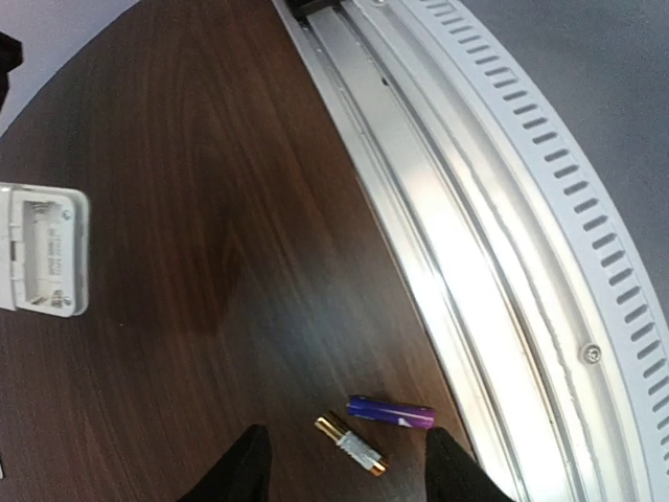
- I need the approach-axis distance from the fingertips to the purple battery. Reply in plain English.
- Ignoring sideways offset, the purple battery is ahead of the fingertips along the gripper's pointing direction by 5.3 centimetres.
- does the tool need to go right to center on the purple battery
(Y/N)
- Y
